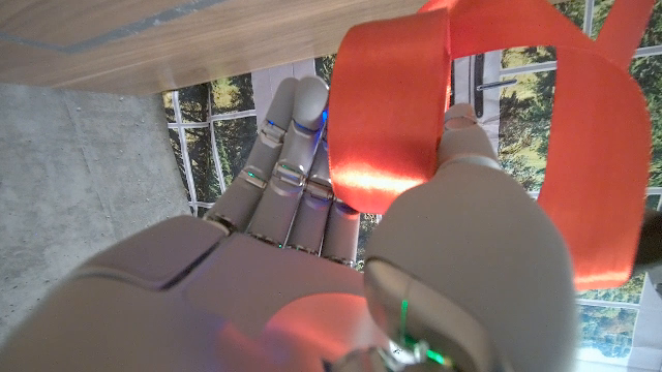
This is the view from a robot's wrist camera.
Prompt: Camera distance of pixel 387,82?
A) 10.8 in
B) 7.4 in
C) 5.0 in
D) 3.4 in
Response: D

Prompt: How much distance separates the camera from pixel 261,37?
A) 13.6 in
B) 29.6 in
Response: A

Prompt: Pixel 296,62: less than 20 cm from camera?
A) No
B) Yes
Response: A

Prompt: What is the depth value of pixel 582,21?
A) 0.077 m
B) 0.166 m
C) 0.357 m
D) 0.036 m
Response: C

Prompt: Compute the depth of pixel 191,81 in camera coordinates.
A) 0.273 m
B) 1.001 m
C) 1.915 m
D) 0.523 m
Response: D

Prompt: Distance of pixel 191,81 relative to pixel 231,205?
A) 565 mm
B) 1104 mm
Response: A

